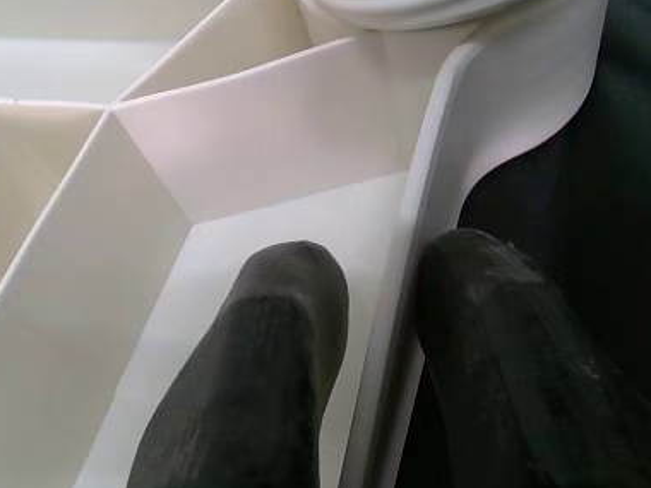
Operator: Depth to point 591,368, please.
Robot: About 6.4 cm.
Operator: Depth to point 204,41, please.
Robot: About 15.0 cm.
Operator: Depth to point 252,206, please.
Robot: About 16.8 cm.
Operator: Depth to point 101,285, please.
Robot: About 14.3 cm.
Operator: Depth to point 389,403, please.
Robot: About 9.4 cm.
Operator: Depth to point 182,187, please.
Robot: About 16.1 cm.
